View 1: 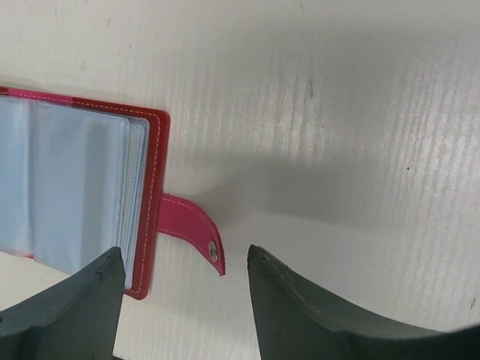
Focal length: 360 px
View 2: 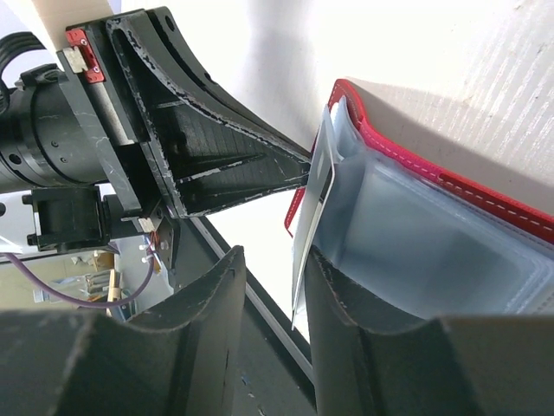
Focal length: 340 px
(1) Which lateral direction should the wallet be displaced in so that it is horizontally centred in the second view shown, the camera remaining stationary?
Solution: left
